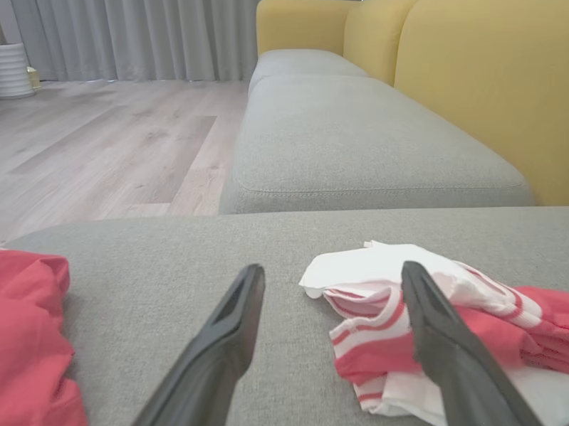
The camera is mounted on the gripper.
Operator: The garment at (515,342) is how far from the camera? No need to be exact.
Robot: 0.15 m.
Operator: The spot at (108,358) is how far from the camera? No need to be exact.
Robot: 0.23 m.
Operator: The spot at (384,215) is how far from the camera? No need to be exact.
Robot: 0.40 m.
Operator: The spot at (364,170) is how far from the camera? No need to be exact.
Robot: 0.58 m.
Operator: The spot at (132,363) is how far from the camera? No need to be exact.
Robot: 0.22 m.
Operator: The spot at (33,256) is how far from the camera? No need to be exact.
Robot: 0.27 m.
